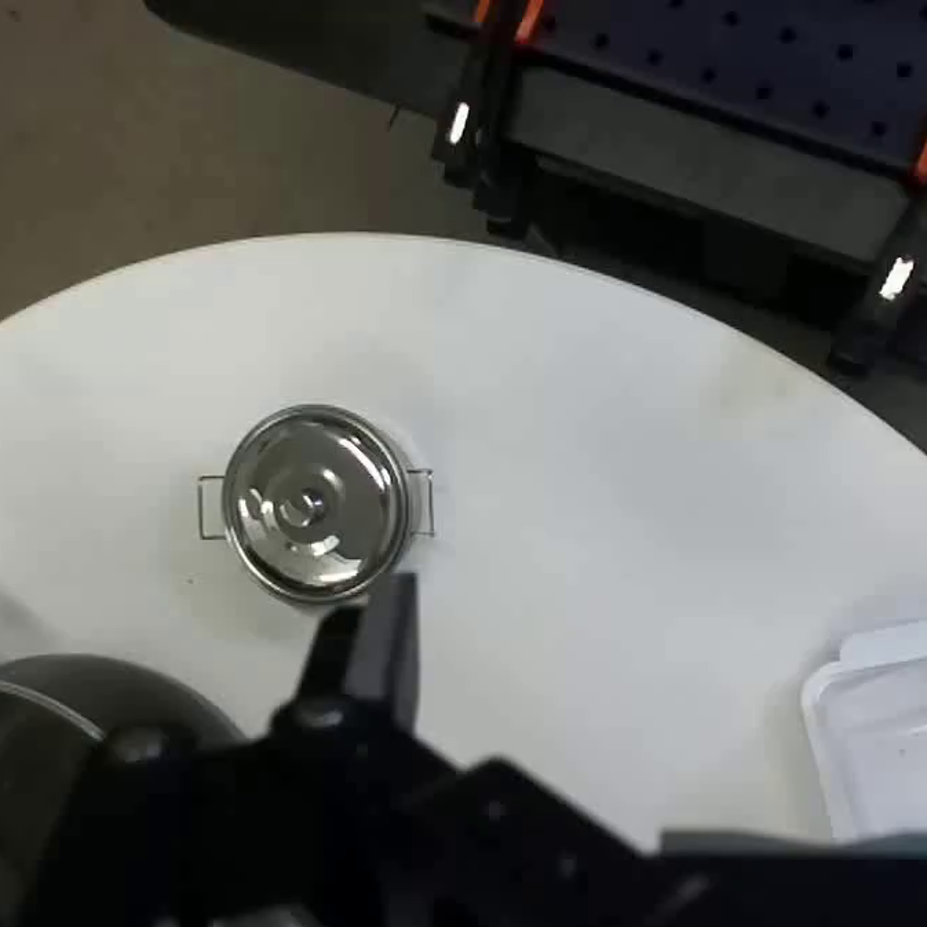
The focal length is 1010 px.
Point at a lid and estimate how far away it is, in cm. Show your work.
Position in the image: (318, 507)
Opposite edges: (242, 561), (389, 444)
Size in pixels = sqrt((389 - 242)^2 + (561 - 444)^2) = 188 px
Actual size: about 9.8 cm
Distance = focal length * actual size / size in pixels = 1010 * 9.8 / 188 = 52.6 cm
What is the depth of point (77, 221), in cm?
141.3
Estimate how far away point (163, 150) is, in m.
1.377
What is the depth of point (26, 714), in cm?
55.2
